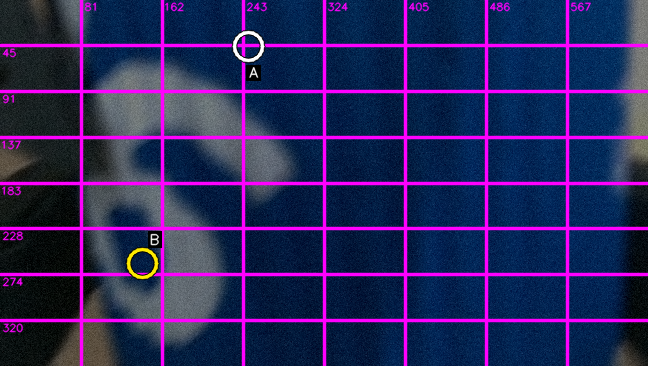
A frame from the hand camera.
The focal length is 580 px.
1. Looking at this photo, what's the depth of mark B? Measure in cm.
6.1 centimeters.
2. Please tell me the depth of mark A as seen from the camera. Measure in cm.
4.8 centimeters.
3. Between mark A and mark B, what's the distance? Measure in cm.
2.7 centimeters.
